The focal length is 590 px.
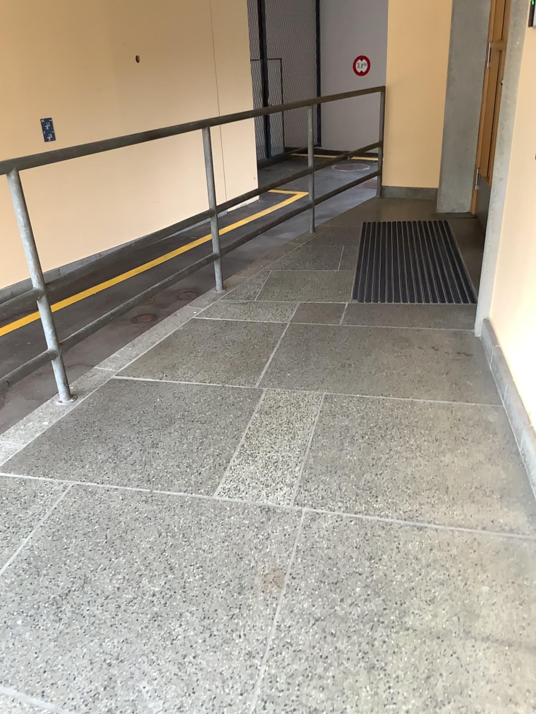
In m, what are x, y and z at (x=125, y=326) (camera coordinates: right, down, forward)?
(-0.64, -0.10, 2.67)

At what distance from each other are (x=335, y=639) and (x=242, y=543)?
0.38 meters

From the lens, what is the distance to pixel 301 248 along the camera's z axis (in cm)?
415

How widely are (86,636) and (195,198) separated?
2.28 m

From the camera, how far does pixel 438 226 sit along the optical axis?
4555 millimetres

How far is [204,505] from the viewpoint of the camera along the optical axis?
5.88 feet

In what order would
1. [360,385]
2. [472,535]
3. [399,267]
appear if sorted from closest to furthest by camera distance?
[472,535], [360,385], [399,267]

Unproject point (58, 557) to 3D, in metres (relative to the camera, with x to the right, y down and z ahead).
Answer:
(-0.57, 0.57, 1.62)

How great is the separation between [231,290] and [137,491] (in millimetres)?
1813

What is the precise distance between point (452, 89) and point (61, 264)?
3454 mm

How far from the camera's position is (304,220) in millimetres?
4566

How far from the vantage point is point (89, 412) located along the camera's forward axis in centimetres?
231

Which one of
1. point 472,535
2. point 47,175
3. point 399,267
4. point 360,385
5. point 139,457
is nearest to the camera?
point 472,535

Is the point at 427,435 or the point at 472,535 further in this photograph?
the point at 427,435

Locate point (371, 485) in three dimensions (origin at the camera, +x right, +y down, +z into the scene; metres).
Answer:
(0.32, 0.42, 1.83)

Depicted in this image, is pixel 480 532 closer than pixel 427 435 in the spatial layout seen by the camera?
Yes

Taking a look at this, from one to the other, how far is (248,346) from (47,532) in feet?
4.37

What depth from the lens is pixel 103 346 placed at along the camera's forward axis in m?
2.53

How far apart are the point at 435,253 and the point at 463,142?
1156 millimetres

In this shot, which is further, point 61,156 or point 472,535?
point 61,156

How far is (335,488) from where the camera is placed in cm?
183

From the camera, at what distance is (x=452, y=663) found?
128 centimetres

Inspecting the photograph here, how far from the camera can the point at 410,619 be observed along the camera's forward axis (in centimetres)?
139
